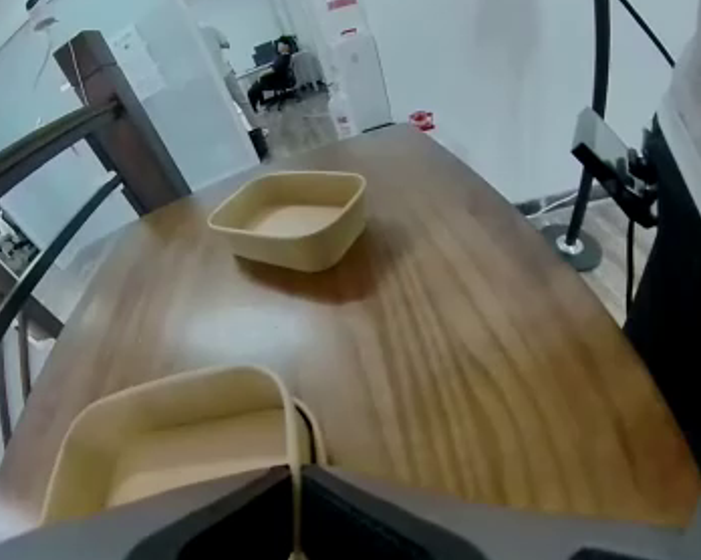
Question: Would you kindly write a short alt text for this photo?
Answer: A tilted wrist-camera view of a robot gripper at a wooden table in an indoor workspace.

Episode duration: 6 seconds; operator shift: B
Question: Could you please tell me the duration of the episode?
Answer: 6 seconds

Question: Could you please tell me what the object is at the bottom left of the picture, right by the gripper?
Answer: It is a beige, open-topped container with rounded corners.

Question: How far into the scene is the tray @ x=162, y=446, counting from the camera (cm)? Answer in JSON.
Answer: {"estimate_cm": 15.3}

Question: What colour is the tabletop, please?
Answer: The tabletop is brown.

